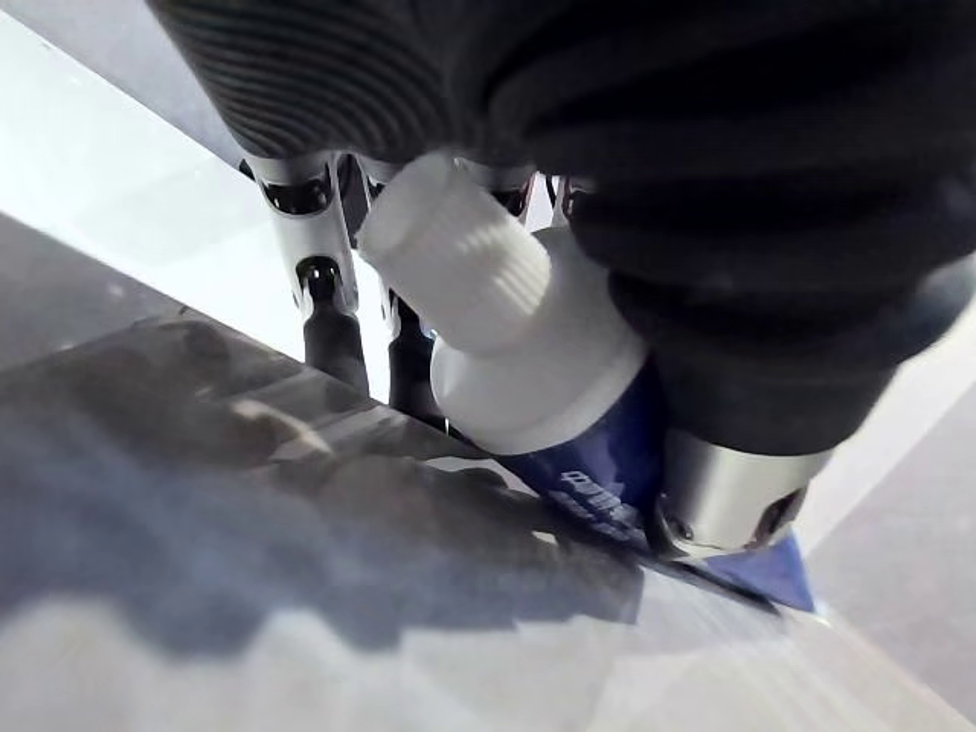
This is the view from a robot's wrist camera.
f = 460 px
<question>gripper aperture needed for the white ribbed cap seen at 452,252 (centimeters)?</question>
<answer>Maybe 1.9 cm.</answer>
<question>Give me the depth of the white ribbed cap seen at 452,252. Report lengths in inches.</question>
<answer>Roughly 2.4 in.</answer>
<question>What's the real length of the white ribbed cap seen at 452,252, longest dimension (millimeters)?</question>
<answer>I'd say 26 mm.</answer>
